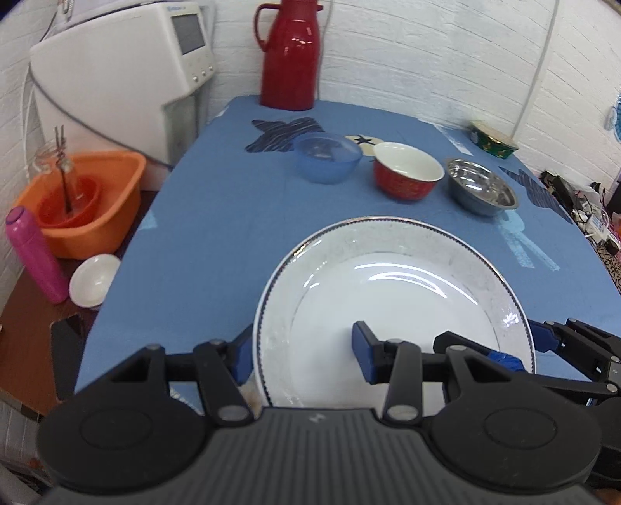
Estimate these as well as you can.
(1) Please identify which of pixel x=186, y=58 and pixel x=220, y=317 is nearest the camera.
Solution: pixel x=220, y=317
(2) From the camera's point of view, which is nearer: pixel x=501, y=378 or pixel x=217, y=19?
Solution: pixel x=501, y=378
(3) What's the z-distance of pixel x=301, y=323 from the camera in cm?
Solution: approx. 15.4 cm
